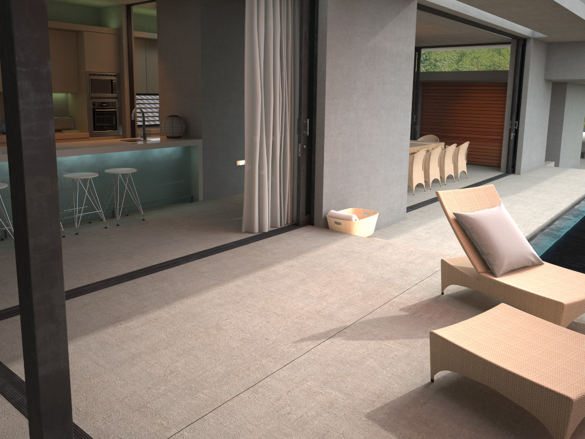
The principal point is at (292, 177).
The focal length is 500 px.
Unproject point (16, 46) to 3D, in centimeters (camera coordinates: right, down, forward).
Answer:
(-94, -44, 172)

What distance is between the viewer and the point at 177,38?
7342 millimetres

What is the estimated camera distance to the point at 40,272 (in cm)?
187

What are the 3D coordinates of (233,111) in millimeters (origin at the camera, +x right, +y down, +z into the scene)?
(-890, -992, 7670)

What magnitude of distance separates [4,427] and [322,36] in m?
4.67

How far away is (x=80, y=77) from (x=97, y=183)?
8.55 feet

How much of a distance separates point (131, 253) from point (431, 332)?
318 centimetres

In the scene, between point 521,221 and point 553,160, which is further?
point 553,160

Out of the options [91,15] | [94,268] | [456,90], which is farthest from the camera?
[456,90]

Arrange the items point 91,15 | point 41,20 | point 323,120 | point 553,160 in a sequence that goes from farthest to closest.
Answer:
point 553,160, point 91,15, point 323,120, point 41,20

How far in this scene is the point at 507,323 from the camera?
2937mm

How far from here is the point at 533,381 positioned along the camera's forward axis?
232cm

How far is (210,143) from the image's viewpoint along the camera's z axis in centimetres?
738

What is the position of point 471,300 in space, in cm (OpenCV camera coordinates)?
(140, 97, 396)

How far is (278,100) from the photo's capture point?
5.69 metres

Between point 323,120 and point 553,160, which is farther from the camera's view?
point 553,160

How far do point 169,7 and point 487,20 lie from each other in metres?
5.84

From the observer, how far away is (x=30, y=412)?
6.56 feet

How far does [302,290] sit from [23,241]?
260 cm

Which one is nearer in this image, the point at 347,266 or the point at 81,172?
the point at 347,266

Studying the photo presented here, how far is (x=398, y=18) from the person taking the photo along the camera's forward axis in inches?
271

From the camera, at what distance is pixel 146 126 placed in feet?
32.0

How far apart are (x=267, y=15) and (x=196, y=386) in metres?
4.00
